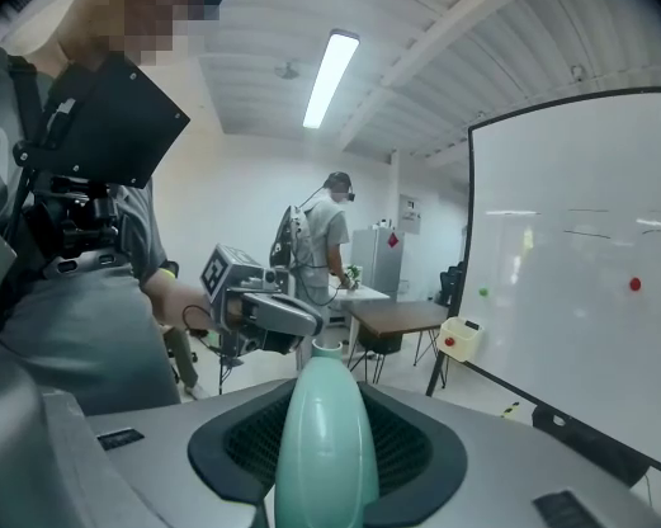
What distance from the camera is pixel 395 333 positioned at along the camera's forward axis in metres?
1.143

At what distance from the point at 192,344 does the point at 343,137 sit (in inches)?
145.80

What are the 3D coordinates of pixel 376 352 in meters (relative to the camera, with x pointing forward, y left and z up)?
(2.188, -0.572, -1.090)

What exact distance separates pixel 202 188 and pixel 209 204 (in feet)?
0.933

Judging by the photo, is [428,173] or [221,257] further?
[428,173]

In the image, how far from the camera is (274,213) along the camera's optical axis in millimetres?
2788

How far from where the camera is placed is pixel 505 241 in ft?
1.710

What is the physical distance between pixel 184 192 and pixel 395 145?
11.351 ft

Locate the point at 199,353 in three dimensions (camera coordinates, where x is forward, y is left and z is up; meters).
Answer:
(1.879, 1.576, -1.045)

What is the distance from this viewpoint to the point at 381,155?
10.789 feet

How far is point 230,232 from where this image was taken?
8.573ft

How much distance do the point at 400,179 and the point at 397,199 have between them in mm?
386

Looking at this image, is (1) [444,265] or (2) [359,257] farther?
(1) [444,265]

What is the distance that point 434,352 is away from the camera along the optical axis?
2.350 metres

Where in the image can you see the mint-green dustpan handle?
(326, 493)

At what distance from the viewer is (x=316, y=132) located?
2.840 metres

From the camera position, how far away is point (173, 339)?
3.725ft

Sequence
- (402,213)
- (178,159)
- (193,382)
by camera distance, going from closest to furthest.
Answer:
(193,382) → (178,159) → (402,213)
